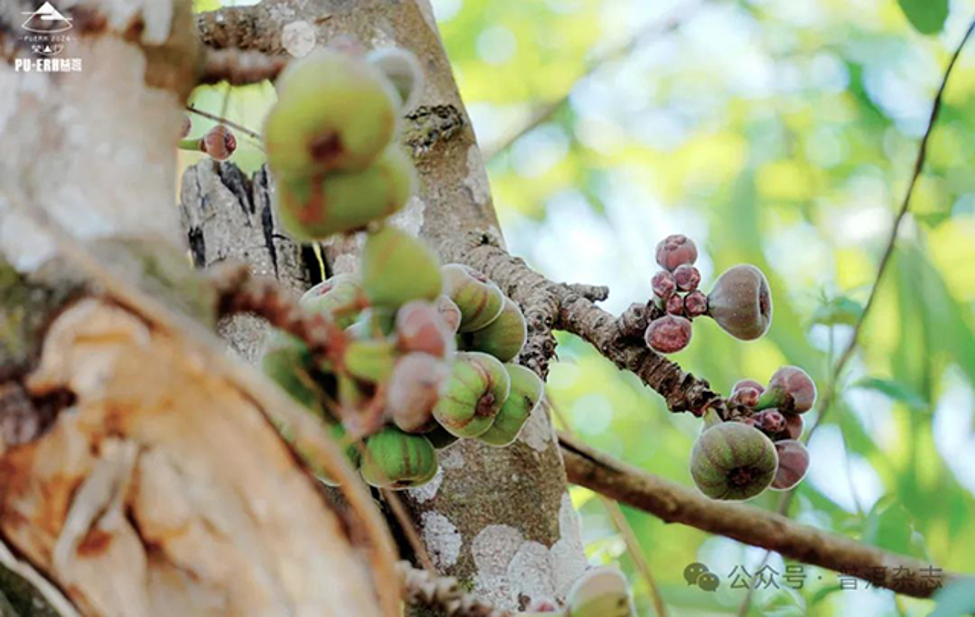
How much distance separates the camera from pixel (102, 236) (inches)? 19.3
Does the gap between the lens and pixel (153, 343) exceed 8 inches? yes
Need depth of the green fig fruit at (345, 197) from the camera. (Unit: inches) 20.2
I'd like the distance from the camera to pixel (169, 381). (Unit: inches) 18.7
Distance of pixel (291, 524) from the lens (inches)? 19.1
